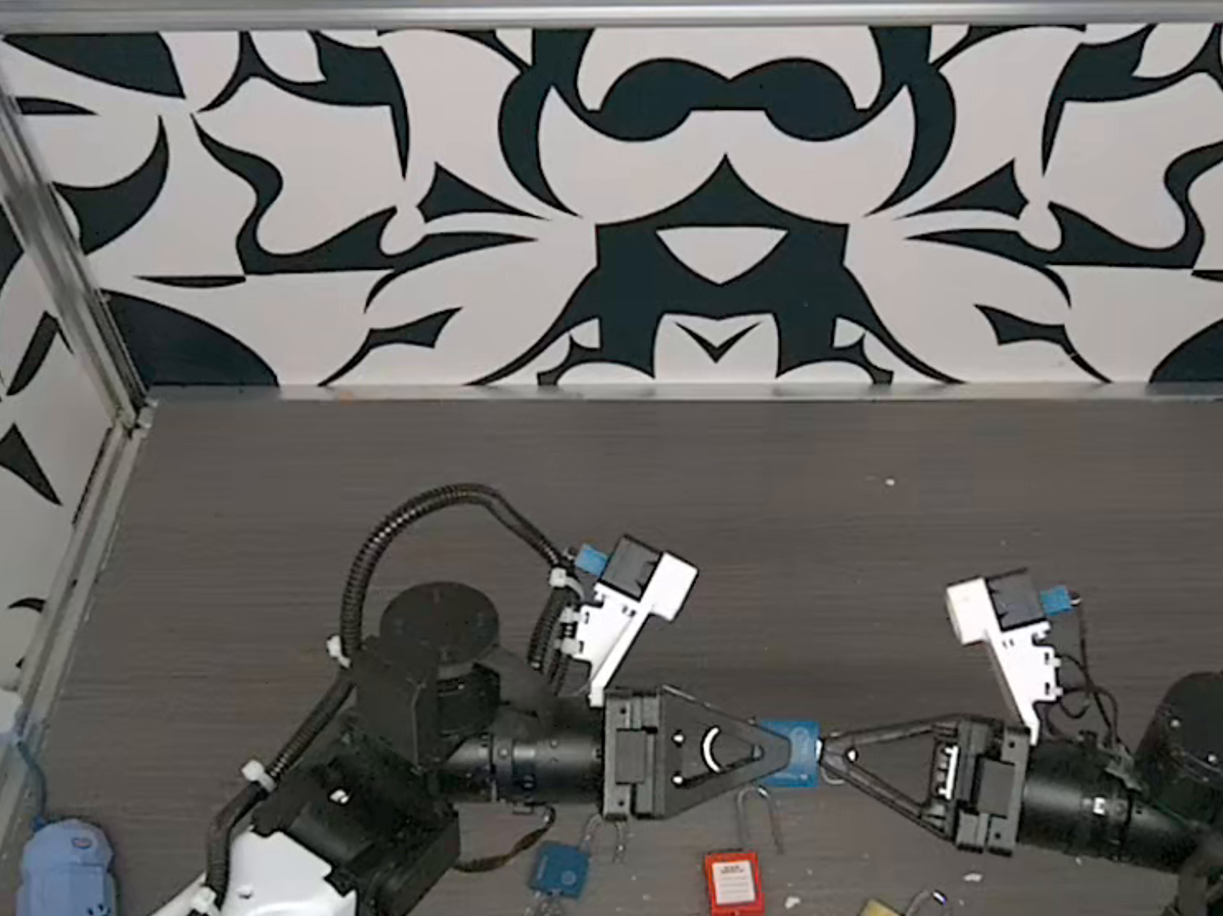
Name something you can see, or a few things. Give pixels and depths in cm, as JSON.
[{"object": "red safety padlock", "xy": [734, 883], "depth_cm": 89.8}]
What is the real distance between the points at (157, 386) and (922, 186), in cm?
78.4
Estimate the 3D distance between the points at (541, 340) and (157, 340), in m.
0.379
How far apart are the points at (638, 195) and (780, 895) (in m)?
0.612
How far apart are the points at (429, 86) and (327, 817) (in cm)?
67.3
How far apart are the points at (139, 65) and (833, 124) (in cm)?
57.3
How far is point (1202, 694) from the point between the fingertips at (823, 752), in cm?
19.5
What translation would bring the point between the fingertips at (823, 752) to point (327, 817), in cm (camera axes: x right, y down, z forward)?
-24.5, 1.5, -9.1
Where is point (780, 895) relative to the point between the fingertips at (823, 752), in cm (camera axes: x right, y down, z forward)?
-0.1, 14.7, 23.6
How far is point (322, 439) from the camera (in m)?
1.258
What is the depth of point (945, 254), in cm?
117.4
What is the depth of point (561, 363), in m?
1.261
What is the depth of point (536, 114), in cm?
105.8
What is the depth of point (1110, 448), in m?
1.269
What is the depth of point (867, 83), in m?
1.041
